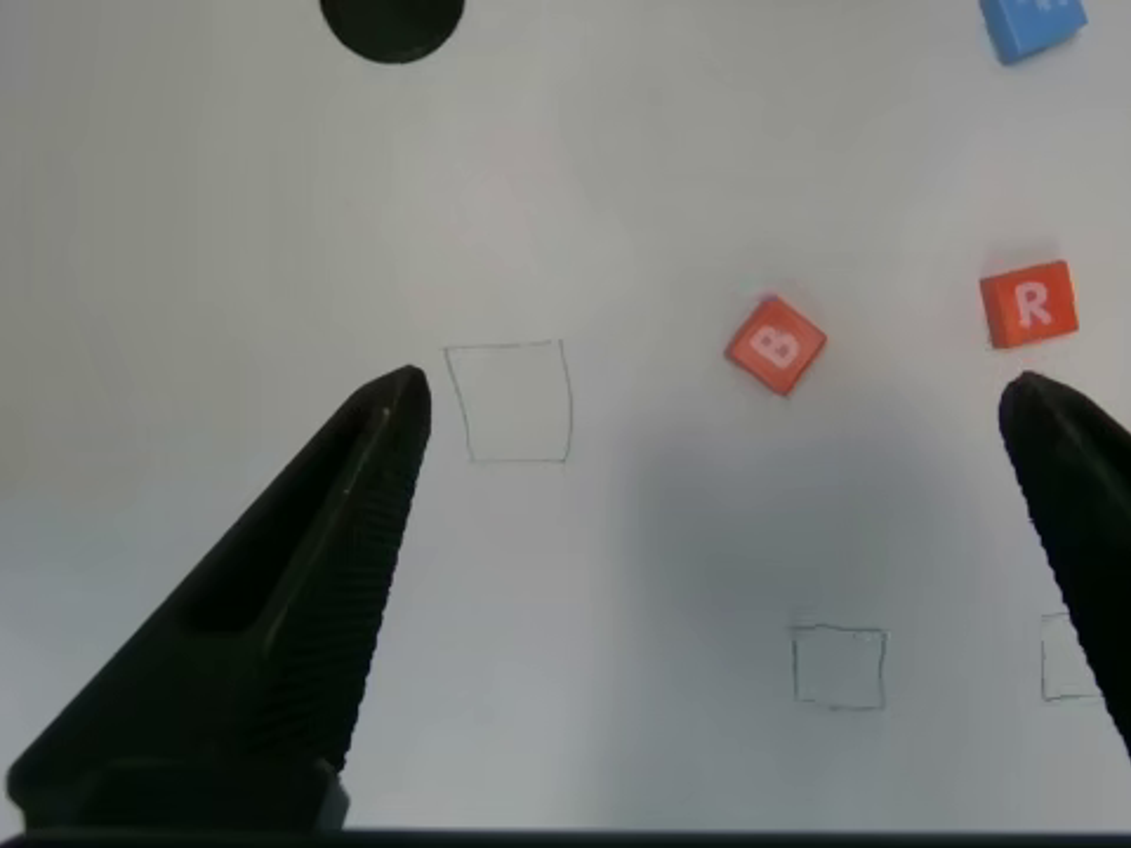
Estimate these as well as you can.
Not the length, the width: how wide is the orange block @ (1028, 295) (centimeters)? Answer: 3 centimeters
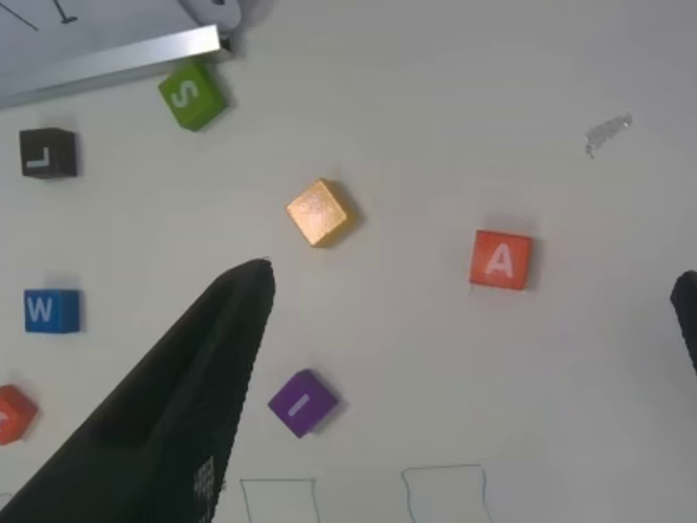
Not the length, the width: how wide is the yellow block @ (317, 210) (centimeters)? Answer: 3 centimeters
